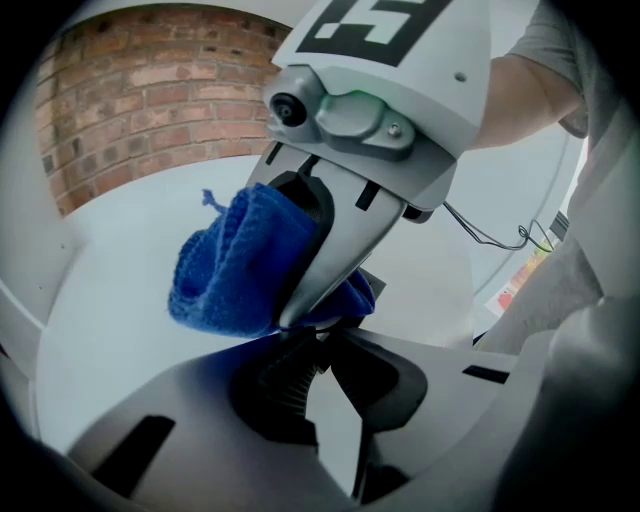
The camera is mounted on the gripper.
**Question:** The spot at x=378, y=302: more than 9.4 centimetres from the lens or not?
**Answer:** Yes.

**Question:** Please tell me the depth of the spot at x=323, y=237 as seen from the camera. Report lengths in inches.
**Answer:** 3.6 inches.

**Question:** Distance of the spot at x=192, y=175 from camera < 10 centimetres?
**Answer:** No.

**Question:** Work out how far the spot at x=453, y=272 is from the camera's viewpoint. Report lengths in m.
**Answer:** 0.206 metres.

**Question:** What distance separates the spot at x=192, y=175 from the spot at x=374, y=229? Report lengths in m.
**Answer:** 0.443 metres.

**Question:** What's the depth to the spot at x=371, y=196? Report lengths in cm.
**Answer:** 8.2 centimetres.

